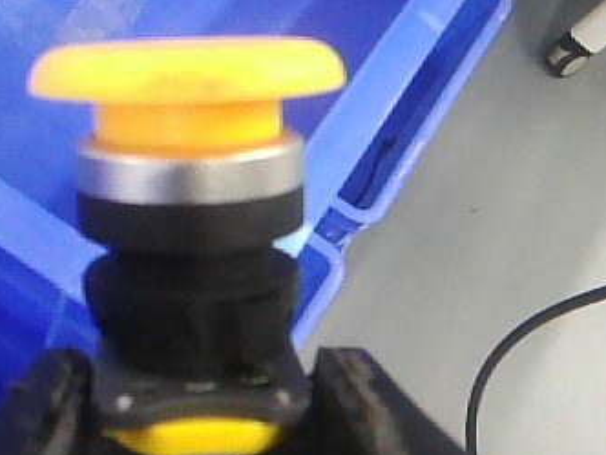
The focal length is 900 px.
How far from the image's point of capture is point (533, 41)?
68.54 inches

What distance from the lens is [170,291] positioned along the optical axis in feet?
0.37

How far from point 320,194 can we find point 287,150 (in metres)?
0.14

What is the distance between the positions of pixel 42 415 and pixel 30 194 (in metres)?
0.33

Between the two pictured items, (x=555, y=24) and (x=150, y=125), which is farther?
(x=555, y=24)

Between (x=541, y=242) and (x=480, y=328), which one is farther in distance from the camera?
(x=541, y=242)

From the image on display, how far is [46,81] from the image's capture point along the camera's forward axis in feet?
0.35

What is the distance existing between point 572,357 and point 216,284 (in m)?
1.38

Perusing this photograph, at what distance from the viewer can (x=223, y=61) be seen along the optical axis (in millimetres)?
106

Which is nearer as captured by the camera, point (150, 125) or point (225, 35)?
point (150, 125)

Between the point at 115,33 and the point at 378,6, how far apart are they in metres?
0.16

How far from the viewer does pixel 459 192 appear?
1.50 metres

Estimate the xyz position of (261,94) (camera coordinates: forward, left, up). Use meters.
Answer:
(0.108, 0.005, 0.016)

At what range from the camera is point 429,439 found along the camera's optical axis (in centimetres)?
10.2

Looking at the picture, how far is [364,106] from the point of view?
278 millimetres

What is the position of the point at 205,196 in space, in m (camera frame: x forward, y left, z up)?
(0.109, 0.012, 0.004)

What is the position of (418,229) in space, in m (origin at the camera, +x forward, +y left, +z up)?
(1.442, -0.179, -0.002)

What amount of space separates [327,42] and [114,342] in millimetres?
416

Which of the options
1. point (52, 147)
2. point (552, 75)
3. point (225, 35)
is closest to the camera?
point (52, 147)

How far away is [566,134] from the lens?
1642 millimetres

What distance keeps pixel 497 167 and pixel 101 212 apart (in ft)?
4.88

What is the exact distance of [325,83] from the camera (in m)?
0.12

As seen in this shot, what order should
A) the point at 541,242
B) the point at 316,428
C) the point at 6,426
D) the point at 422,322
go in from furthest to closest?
the point at 541,242
the point at 422,322
the point at 316,428
the point at 6,426
